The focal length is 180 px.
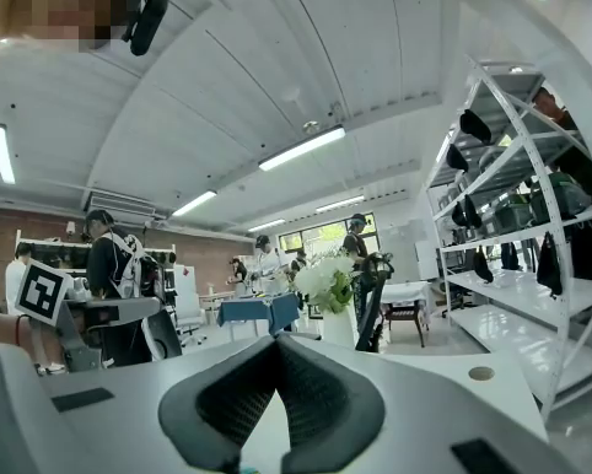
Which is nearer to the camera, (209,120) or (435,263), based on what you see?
(209,120)

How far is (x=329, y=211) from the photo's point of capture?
4.956 metres

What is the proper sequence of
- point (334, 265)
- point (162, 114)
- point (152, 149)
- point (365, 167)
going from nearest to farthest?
point (334, 265) < point (162, 114) < point (152, 149) < point (365, 167)

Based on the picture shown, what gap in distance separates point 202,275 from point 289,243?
248.3 cm

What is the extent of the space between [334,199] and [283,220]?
1.431 metres

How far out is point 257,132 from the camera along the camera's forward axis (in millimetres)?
2274

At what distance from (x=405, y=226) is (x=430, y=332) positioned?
344.9cm

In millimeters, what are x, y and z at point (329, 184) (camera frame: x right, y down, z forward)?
(780, -1193, 4192)

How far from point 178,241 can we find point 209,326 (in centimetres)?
221.4

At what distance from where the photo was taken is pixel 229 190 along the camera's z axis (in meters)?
3.618

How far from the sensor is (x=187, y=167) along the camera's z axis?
260.8 centimetres

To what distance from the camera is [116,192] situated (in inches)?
99.42

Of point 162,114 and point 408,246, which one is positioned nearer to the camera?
point 162,114

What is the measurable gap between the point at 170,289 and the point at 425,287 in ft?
14.554

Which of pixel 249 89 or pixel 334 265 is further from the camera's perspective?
pixel 249 89

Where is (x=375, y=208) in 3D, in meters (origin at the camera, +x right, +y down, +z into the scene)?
(2.223, -0.813, 5.058)

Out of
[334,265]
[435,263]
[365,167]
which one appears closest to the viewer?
[334,265]

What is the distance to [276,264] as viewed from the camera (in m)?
2.653

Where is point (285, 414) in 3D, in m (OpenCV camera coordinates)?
(-0.012, 0.349, 0.279)

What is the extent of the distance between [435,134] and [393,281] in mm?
3637

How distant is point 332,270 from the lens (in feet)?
1.251

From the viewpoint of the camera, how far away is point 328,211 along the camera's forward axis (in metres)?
4.980

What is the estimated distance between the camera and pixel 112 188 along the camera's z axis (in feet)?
7.870
